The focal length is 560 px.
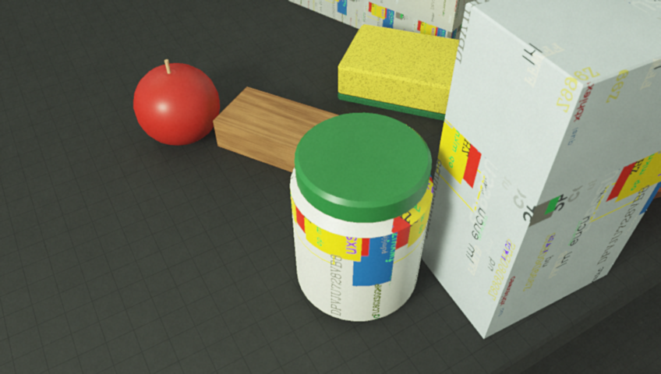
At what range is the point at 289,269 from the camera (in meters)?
0.353

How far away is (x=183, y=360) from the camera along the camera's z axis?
0.311m

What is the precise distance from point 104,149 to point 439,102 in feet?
0.858

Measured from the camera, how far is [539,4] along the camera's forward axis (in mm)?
230

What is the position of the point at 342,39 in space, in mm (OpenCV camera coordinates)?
(12, -141, 537)

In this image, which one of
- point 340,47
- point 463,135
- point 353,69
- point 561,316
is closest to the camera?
point 463,135

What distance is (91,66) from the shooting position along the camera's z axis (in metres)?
0.507

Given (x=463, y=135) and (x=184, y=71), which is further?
(x=184, y=71)

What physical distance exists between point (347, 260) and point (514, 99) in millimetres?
112

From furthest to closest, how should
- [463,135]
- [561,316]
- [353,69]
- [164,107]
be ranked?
[353,69], [164,107], [561,316], [463,135]

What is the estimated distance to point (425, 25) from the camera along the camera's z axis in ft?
1.628

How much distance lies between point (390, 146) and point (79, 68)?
0.353m

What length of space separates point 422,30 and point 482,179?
27.3 cm

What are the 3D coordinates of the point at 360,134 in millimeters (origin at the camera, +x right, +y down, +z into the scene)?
(15, -27, 286)

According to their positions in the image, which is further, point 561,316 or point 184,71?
point 184,71

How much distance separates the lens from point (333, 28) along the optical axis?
1.806 ft

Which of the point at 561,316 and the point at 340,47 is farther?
the point at 340,47

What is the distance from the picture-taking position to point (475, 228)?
0.939 feet

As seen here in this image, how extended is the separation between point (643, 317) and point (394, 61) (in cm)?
88.0

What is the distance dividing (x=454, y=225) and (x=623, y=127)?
103 millimetres

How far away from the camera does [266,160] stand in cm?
41.7

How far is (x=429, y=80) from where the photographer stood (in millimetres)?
434

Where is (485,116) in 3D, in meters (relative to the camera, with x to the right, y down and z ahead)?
(0.068, -0.031, 0.247)
